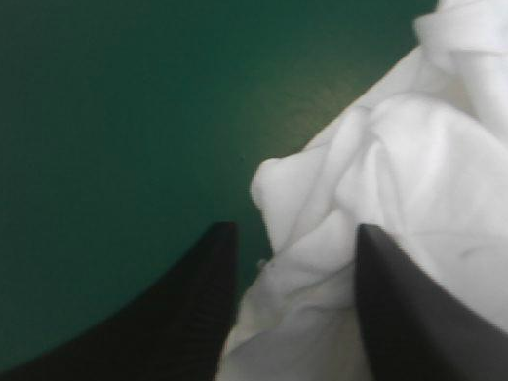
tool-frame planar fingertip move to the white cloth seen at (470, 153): 4.4cm to the right, 2.5cm up
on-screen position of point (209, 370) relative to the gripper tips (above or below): below
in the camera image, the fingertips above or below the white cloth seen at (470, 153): below
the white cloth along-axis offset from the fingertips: 1.0cm
